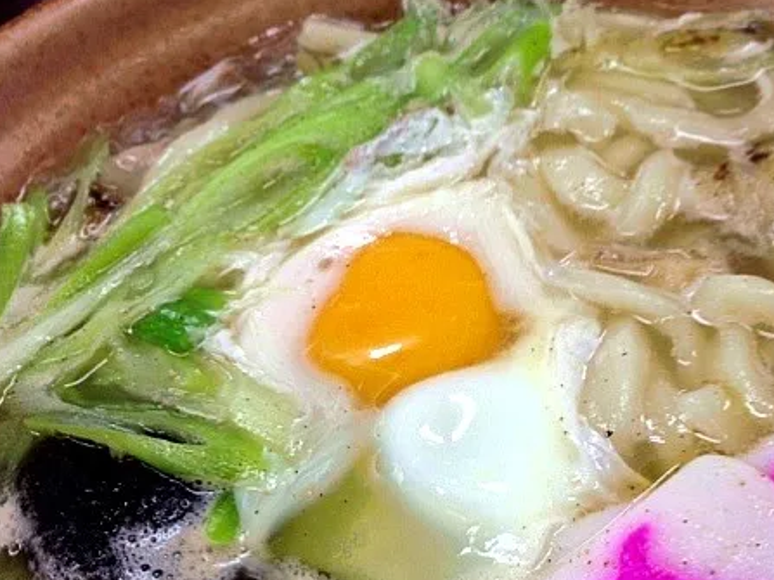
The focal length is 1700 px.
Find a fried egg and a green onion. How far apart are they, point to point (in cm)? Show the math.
Fried egg: pixel (432, 392), depth: about 30.0 cm
Green onion: pixel (182, 321), depth: about 31.7 cm
Gap across the image: about 4.9 cm
Depth gap = 31.7 - 30.0 = 1.7 cm
Total distance = sqrt(gap across the image^2 + depth gap^2) = sqrt(4.9^2 + 1.7^2) = 5.2 cm
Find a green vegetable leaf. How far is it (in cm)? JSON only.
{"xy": [165, 442], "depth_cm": 30.0}
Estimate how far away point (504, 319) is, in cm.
31.4
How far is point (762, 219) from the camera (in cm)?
32.4
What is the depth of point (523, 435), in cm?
29.5
